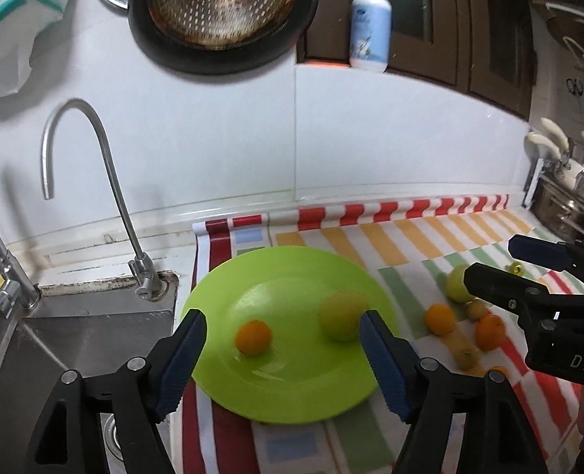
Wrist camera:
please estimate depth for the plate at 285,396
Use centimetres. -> 18.3cm
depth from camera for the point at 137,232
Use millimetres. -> 343mm
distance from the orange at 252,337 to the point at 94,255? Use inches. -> 12.8in
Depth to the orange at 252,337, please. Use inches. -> 8.3in
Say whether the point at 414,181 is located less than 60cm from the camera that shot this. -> yep
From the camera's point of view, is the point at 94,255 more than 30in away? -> nope
